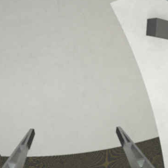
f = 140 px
The camera is separated from the block located at (163, 29) by 19.5 cm.
The camera is separated from the spot at pixel (124, 103) by 27.1 cm.
The camera is separated from the spot at pixel (101, 81) by 25.1 cm.
The camera is separated from the spot at pixel (93, 45) by 22.9 cm.
The camera is separated from the spot at pixel (79, 76) by 24.4 cm.
The camera is separated from the spot at pixel (99, 49) by 23.2 cm.
Of the spot at pixel (111, 148) and the spot at pixel (39, 112), the one farther from the camera is the spot at pixel (111, 148).
